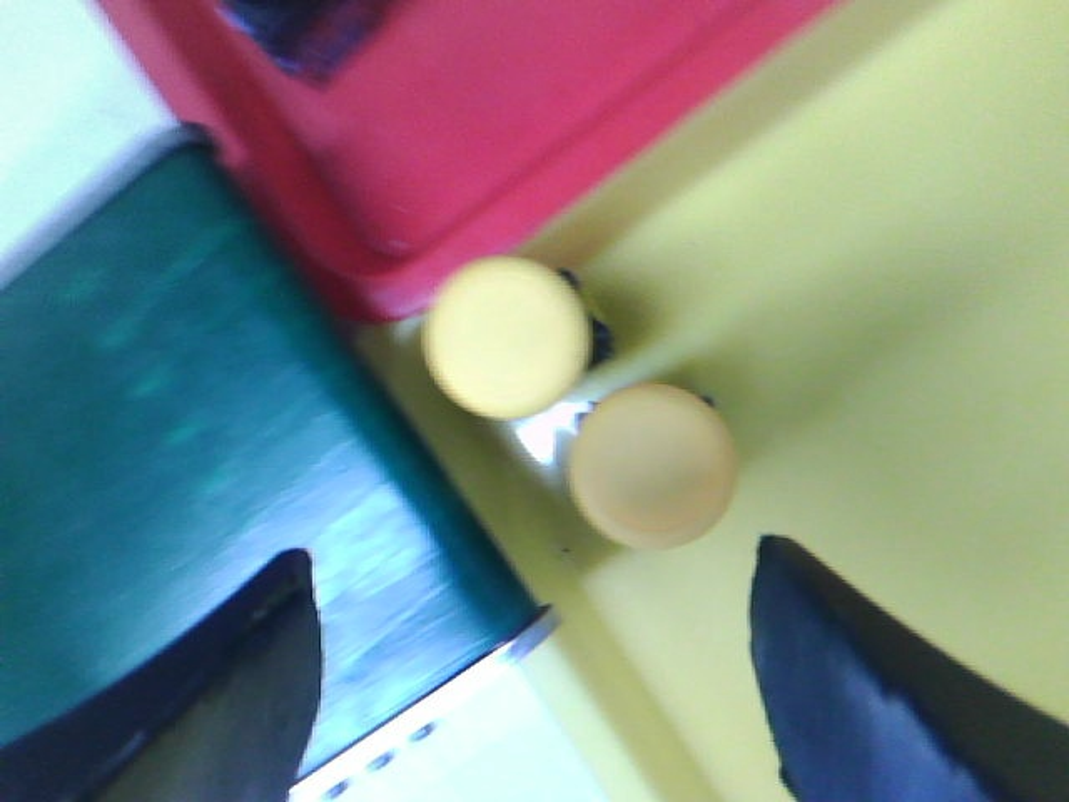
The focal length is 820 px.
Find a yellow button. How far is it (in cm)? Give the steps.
Position in the image: (506, 326)
Edge pixels: (448, 395), (563, 280)
Span in the image = sqrt((563 - 448)^2 + (395 - 280)^2) = 163 px
Real span ≈ 3.9 cm
Distance = focal length * real span / span in the image = 820 * 3.9 / 163 = 19.6 cm
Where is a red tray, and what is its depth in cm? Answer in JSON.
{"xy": [480, 112], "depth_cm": 27.1}
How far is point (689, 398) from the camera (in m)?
0.190
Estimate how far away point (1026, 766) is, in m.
0.063
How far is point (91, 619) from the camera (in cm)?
21.8
